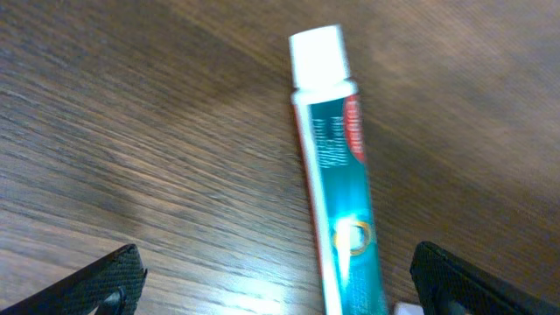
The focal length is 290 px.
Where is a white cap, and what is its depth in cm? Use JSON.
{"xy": [319, 62], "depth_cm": 9.5}
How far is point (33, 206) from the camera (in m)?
0.097
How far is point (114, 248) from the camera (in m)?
0.107
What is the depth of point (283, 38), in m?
0.108
